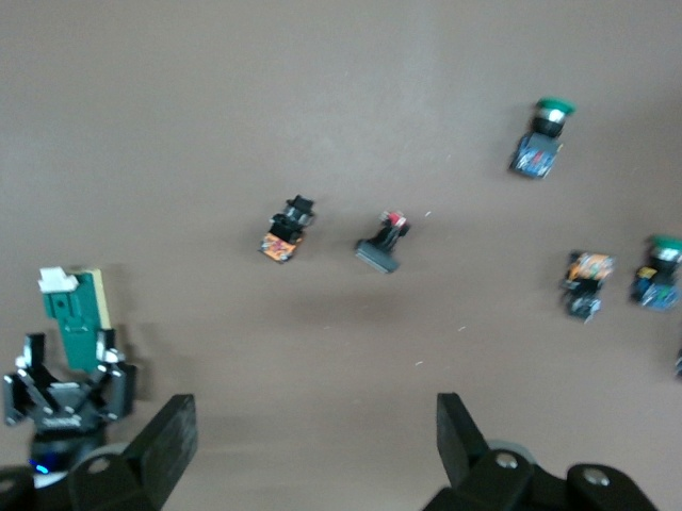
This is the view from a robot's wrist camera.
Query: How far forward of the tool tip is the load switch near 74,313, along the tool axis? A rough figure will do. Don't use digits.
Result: thirty-one centimetres
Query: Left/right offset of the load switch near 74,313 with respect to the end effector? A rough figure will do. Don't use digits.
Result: left thirty centimetres
